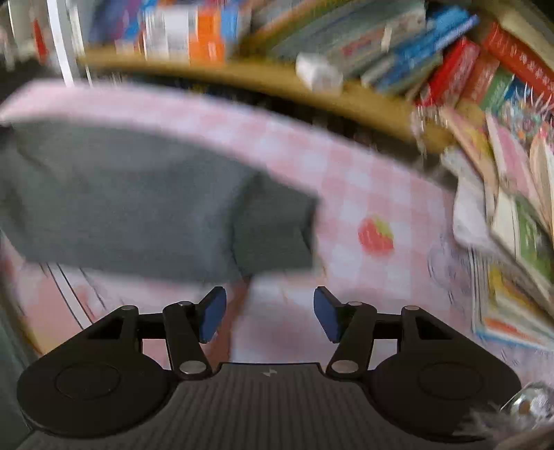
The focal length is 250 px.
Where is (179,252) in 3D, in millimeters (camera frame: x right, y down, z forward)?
(-64, 15, 181)

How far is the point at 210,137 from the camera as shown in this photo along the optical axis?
0.253 meters

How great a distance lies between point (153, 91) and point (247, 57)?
13.8cm

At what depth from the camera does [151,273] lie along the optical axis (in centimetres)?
17.1

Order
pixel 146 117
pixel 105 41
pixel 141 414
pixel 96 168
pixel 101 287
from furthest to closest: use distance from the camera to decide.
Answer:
pixel 105 41 → pixel 146 117 → pixel 96 168 → pixel 101 287 → pixel 141 414

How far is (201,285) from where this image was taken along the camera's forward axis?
0.566 feet

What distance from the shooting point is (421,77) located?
25.5 cm

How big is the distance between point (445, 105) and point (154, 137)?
364 millimetres

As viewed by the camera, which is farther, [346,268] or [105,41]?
[105,41]

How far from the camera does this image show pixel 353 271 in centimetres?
19.3

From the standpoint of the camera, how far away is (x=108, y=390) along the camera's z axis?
0.137ft

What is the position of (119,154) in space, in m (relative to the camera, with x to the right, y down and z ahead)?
(-0.139, -0.072, 0.207)

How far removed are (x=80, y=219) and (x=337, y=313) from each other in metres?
0.209

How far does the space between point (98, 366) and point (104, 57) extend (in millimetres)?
481

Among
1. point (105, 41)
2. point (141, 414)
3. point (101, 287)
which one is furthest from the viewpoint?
point (105, 41)

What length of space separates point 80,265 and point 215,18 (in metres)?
0.307

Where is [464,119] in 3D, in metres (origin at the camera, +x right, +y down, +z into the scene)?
(0.231, -0.131, 0.216)

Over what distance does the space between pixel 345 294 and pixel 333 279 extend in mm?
14

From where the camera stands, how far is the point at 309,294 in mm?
179

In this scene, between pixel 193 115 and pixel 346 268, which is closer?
pixel 346 268

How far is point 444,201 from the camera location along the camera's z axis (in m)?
0.254

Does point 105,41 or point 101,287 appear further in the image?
point 105,41

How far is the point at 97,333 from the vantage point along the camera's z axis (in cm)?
6.6
